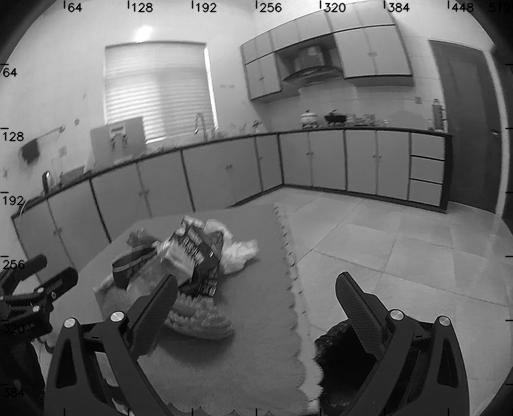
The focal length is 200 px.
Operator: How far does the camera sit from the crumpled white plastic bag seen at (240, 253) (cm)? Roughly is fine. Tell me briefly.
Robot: 34cm.
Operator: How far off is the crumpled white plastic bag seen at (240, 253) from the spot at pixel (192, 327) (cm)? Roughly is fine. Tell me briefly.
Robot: 18cm
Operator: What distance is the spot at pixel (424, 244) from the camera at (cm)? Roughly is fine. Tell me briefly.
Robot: 101cm or so.
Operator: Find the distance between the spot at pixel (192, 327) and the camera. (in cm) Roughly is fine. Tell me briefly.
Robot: I'd estimate 17cm.
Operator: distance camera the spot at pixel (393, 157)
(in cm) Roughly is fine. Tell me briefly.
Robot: The depth is 153cm.
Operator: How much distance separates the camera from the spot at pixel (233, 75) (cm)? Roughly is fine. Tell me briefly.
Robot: Approximately 237cm.
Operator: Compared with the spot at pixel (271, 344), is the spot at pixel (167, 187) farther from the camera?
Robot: yes
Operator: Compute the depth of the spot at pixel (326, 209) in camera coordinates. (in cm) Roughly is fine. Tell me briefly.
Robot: About 181cm from the camera.
